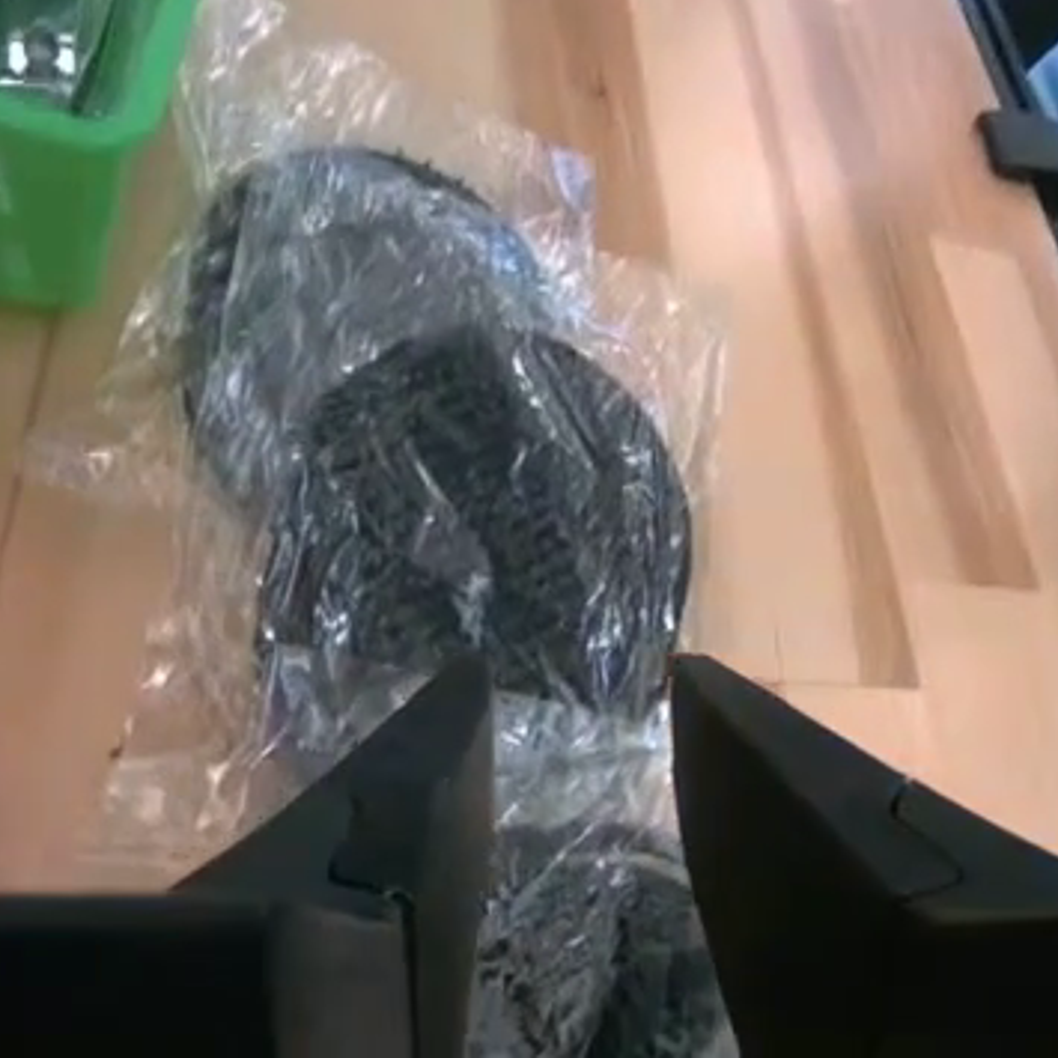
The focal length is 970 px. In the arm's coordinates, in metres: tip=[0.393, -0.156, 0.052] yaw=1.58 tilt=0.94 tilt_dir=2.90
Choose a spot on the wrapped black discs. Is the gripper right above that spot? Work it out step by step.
Wrapped black discs: pixel (442, 478)
Where the gripper would land: (455, 825)
Error right in the picture ≈ -0.009 m
Error up in the picture ≈ 0.055 m
Picture right, in the arm's axes = (cos(yaw), sin(yaw)) = (cos(1.58), sin(1.58)) = (-0.009, 1.000)
Picture up, in the arm's axes = (-sin(yaw), cos(yaw)) = (-1.000, -0.009)
Move = error right × picture right + error up × picture up = -0.009 × (-0.009, 1.000) + 0.055 × (-1.000, -0.009) = (-0.055, -0.009) m
New position = tip + move = (0.393, -0.156) + (-0.055, -0.009) = (0.338, -0.165) m
Length of the move = √((-0.055)² + (-0.009)²) = 0.056 m
Lined up (within 0.02 m)? 0.056 ≥ 0.02, so no
